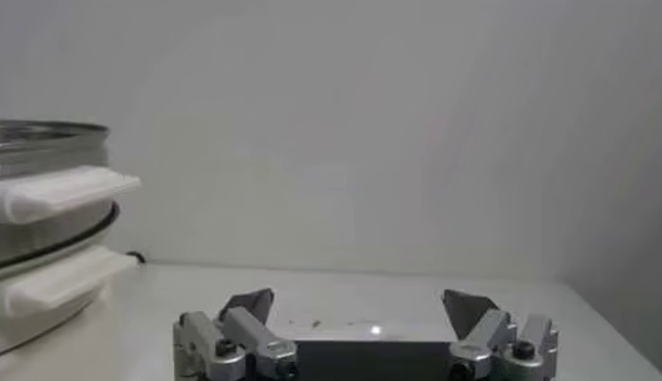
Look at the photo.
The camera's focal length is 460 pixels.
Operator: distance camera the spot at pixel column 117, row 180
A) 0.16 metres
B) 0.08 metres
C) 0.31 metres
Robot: C
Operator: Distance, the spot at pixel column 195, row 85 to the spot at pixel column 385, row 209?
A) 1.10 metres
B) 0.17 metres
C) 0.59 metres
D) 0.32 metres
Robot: D
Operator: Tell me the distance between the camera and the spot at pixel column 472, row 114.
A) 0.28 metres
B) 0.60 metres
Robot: B
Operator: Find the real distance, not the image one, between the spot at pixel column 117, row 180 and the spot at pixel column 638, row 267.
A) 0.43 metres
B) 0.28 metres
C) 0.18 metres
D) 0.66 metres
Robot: D
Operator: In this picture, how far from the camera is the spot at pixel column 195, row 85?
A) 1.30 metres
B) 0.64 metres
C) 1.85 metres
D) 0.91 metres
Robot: B
